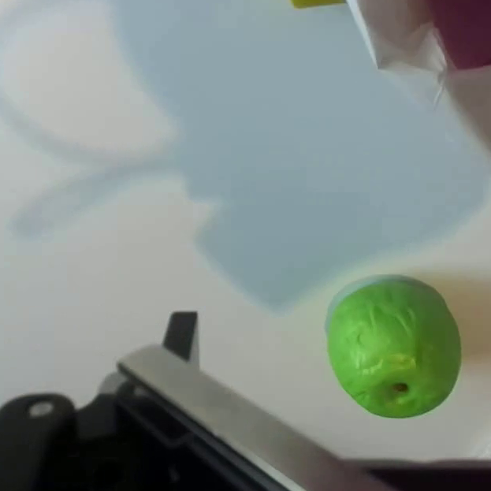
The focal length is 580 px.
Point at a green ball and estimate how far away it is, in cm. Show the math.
Pixel: (392, 326)
Edges: (394, 277), (394, 417)
Size in the image = 417 − 277 = 140 px
Actual size ≈ 8.4 cm
Distance = focal length × actual size ÷ size in the image = 580 × 8.4 ÷ 140 = 34.8 cm
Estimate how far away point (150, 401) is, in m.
0.11
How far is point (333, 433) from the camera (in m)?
0.46
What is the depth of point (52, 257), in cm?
39.5
